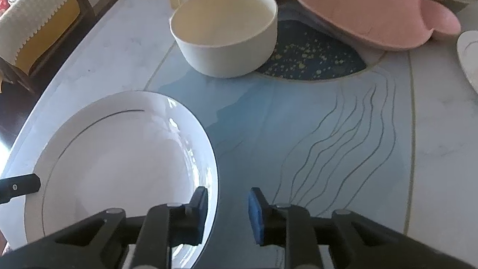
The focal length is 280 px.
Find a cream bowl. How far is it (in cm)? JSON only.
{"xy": [226, 29], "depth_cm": 31.3}
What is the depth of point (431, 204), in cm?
18.3
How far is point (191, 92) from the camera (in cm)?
29.3
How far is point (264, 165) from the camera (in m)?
0.235
